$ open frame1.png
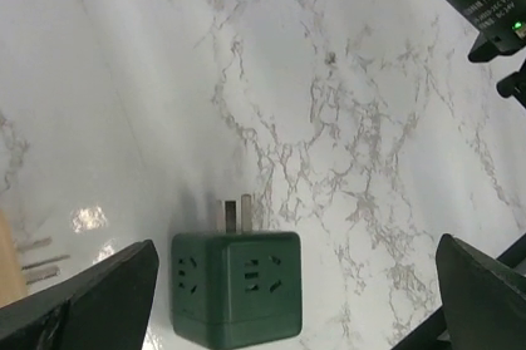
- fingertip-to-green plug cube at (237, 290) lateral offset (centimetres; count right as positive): -2.9
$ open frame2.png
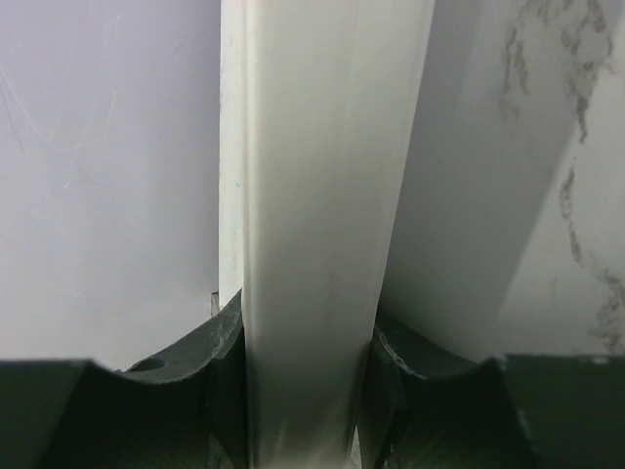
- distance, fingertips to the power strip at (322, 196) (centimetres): 8.1
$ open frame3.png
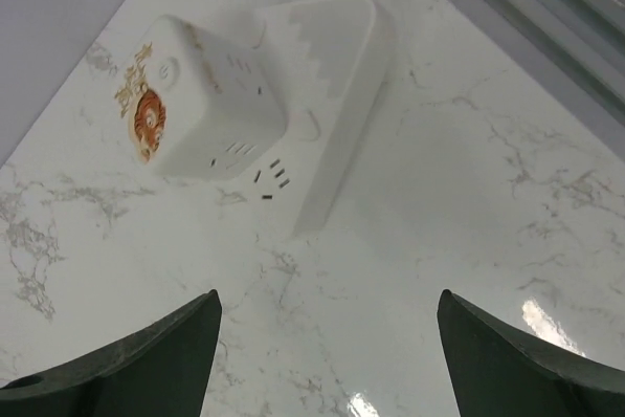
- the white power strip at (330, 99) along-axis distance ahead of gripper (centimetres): 11.0
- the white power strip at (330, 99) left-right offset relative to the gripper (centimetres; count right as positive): 0.1
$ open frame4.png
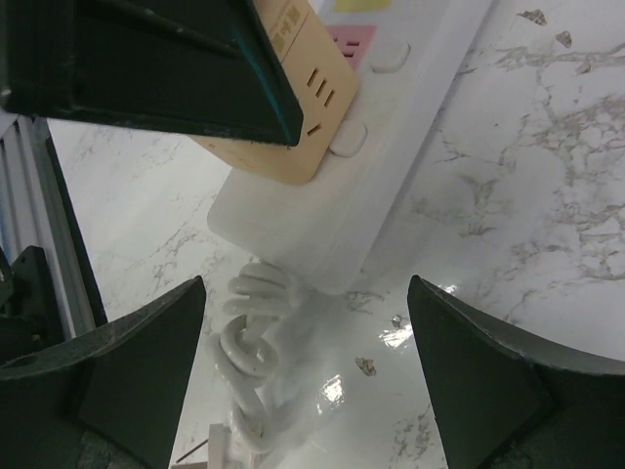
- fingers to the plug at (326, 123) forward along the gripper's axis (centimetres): 5.2
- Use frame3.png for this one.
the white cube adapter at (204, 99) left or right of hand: left
